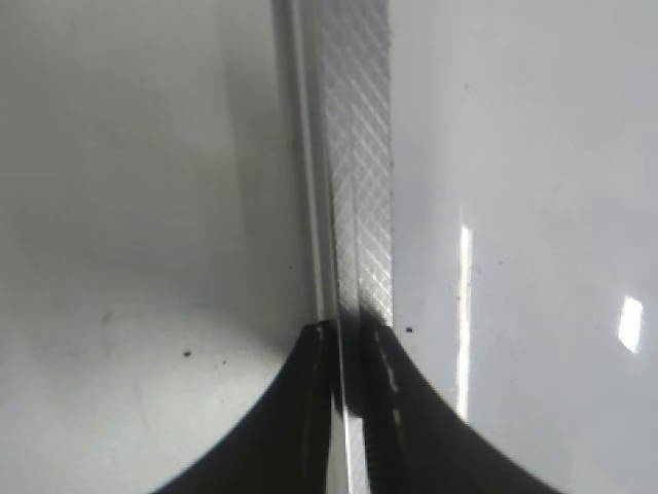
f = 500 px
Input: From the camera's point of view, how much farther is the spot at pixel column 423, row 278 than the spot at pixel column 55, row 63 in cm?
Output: 4.2 centimetres.
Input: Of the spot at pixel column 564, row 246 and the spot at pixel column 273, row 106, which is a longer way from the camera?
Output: The spot at pixel column 564, row 246.
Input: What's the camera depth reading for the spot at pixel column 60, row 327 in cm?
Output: 10.7 centimetres.
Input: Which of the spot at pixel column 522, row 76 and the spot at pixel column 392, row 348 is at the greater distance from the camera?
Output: The spot at pixel column 522, row 76.
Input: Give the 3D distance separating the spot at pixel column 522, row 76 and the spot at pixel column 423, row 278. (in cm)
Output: 5.7 centimetres.
